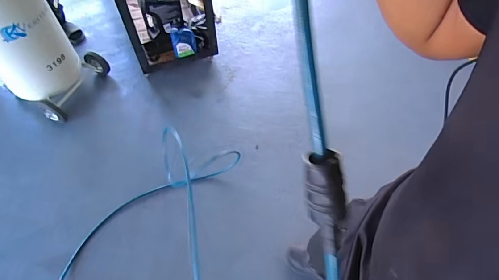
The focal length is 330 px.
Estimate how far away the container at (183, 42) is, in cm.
186.7
